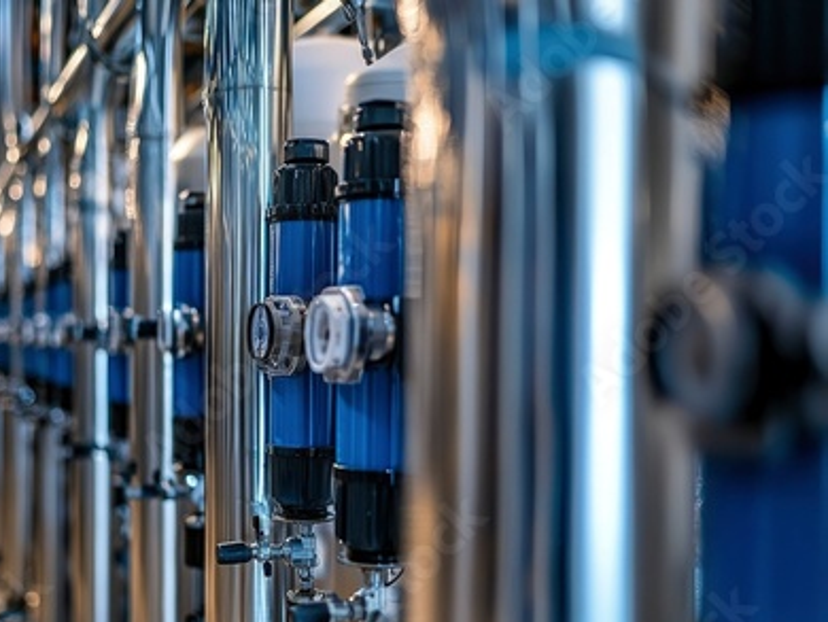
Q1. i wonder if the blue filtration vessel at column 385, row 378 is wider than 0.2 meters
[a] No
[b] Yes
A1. a

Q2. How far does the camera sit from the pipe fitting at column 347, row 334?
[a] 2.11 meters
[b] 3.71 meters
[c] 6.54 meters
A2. a

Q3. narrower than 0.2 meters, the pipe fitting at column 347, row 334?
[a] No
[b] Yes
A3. b

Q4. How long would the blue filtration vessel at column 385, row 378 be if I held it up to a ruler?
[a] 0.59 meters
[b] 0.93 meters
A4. a

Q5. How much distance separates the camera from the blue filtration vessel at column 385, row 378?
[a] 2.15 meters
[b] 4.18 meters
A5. a

